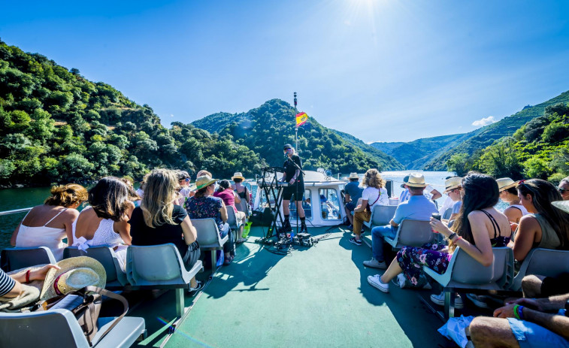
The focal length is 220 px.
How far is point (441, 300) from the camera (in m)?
2.328
